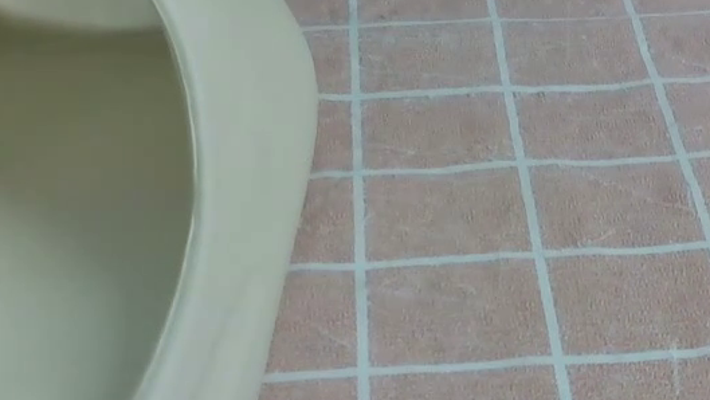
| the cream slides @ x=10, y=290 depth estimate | 30.9 cm |
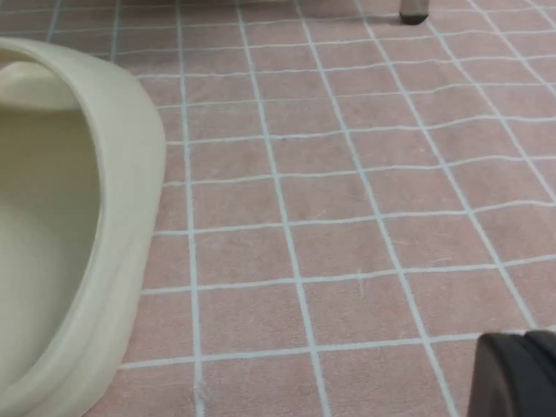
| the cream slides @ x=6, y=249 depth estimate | 29.5 cm |
